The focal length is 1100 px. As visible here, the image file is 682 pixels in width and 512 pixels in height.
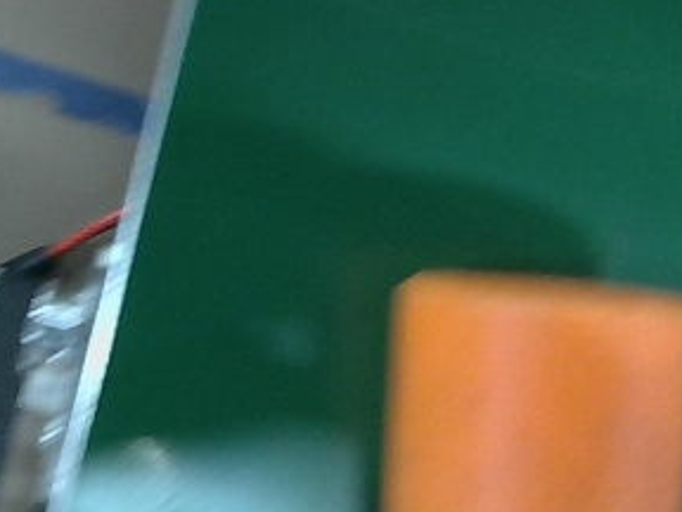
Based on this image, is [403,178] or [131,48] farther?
[131,48]

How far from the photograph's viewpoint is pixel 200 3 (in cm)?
18.4

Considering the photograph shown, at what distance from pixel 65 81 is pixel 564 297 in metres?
0.13

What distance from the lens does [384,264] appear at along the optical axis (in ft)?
0.63

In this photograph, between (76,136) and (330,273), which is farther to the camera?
(76,136)

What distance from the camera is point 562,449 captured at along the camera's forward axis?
17.5 centimetres

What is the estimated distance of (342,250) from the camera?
192mm

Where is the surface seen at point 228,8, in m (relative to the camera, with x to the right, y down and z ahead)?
(-0.019, -0.042, 0.185)

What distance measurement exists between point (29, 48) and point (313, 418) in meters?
0.12

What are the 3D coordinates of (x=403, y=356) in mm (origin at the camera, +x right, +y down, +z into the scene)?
(11, 17, 191)

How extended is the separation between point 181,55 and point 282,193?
0.03m

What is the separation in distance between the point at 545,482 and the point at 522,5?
0.263 feet

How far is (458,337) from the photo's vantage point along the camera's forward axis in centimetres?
18.1

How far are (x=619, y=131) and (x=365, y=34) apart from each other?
0.05 meters

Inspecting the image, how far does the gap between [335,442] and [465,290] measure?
3.7 centimetres

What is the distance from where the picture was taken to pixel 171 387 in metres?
0.19

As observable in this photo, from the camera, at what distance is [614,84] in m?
0.20

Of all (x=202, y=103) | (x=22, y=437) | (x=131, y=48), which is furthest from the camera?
(x=131, y=48)

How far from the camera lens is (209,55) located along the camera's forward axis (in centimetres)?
18.6

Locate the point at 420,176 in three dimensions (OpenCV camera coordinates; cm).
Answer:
(1.4, -1.4, 19.3)

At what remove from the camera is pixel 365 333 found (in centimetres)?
19.4

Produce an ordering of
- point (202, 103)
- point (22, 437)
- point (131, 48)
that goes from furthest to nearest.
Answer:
point (131, 48) → point (22, 437) → point (202, 103)

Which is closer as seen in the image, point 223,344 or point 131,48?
point 223,344
